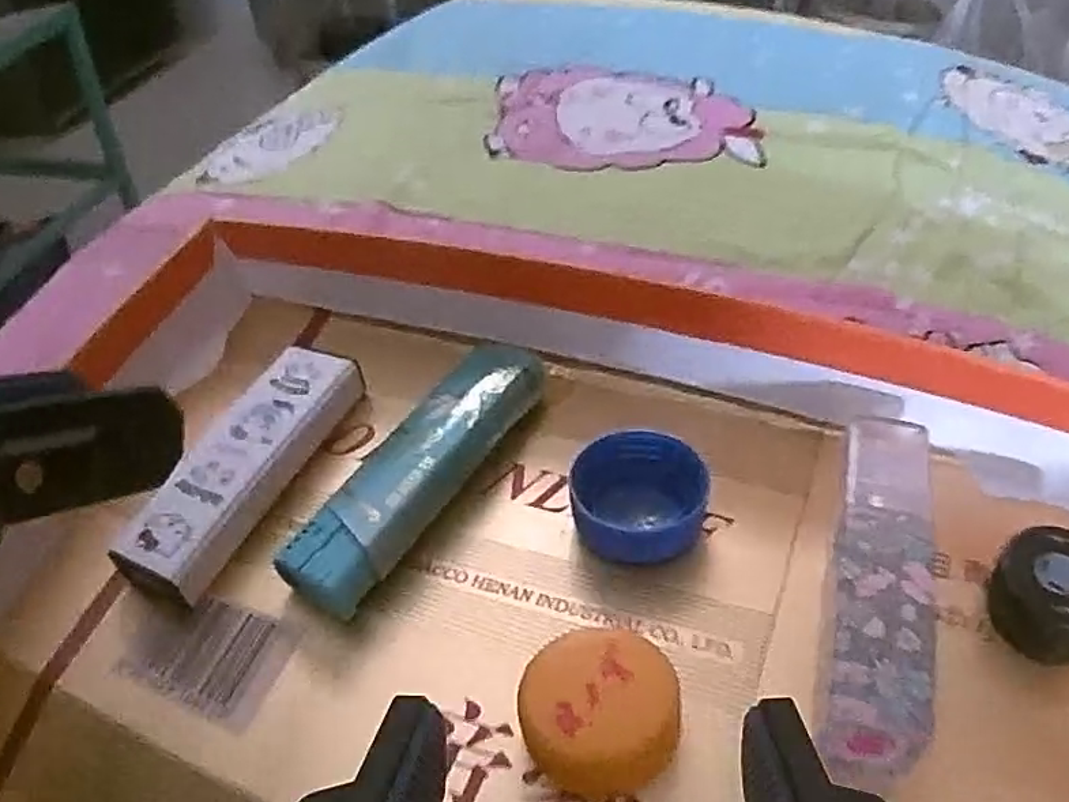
[request] Ranked by vertical place in the image, with rank 1 nearest the top edge, which of the teal tube or the orange cap at (599,707) has the higher-numbered rank?
[reply] The orange cap
[request] Suppose the frame gets spun around a half turn. Would the black cap at (1053,591) then be to the right or left of the teal tube?
[reply] Left
[request] Would the orange-rimmed tray at (726,312) get closer to the centre if the camera's view shifted left?
[reply] No
[request] If the robot clears objects from right to left in the image, which does it pick first, the teal tube or the blue cap at (640,496)?
[reply] The blue cap
[request] To widen the gap between the black cap at (1053,591) and the orange cap at (599,707) by nudging only the orange cap at (599,707), which side of the orange cap at (599,707) do you touch, right or left, in the camera's view?
[reply] Right
